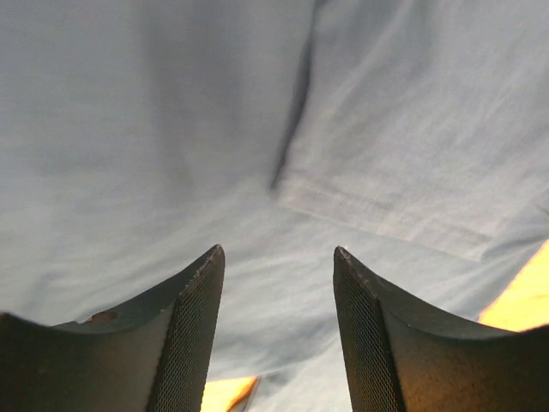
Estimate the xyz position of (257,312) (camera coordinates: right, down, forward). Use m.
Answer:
(-0.016, 0.075, 0.242)

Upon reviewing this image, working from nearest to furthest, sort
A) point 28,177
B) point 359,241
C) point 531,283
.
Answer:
point 28,177 → point 359,241 → point 531,283

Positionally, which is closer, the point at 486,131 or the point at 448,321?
the point at 448,321

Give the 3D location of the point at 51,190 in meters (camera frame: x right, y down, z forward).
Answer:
(-0.106, -0.008, 0.154)

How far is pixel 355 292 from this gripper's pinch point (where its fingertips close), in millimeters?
53

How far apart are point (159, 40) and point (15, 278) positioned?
145 mm

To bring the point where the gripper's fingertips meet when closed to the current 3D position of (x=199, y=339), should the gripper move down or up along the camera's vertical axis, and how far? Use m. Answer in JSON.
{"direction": "down", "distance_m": 0.020}

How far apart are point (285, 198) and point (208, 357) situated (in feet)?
0.324

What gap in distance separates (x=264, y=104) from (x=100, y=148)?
77 millimetres

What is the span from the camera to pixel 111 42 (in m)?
0.128

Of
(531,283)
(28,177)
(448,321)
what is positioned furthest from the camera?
(531,283)

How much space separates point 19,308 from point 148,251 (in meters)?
0.080

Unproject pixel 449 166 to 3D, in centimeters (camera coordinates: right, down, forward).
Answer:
(10.8, -2.6, 21.2)

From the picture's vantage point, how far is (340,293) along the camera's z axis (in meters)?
0.127

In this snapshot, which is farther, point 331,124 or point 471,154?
point 471,154

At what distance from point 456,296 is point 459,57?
8.82 inches

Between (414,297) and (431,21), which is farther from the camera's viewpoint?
(431,21)

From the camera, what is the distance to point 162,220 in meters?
0.178

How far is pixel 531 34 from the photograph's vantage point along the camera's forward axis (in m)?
0.174

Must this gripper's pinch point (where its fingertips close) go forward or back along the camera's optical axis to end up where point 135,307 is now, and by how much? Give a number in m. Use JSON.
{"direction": "back", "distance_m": 0.070}

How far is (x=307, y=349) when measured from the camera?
0.892ft

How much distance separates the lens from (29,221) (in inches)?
6.25

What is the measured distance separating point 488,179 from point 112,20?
0.239m

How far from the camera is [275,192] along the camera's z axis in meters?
0.187

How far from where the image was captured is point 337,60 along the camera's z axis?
154 millimetres

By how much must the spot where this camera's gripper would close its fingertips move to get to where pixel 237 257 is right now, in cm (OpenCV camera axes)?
(-2.6, 1.0, 5.8)

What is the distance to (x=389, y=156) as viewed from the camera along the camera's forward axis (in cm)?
19.4
